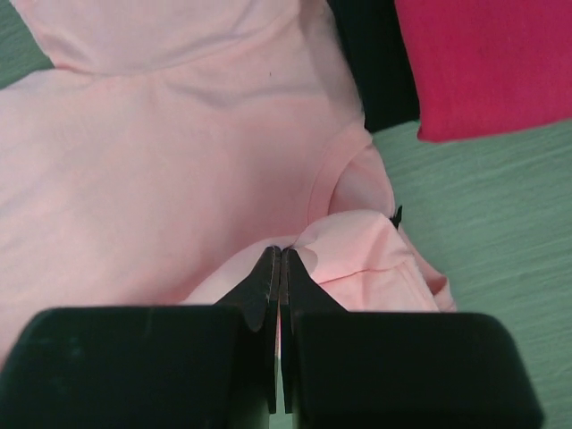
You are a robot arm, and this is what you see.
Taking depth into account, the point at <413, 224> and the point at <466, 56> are 154 mm apart.
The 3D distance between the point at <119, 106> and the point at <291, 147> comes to 145 mm.
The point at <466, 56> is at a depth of 157 mm.
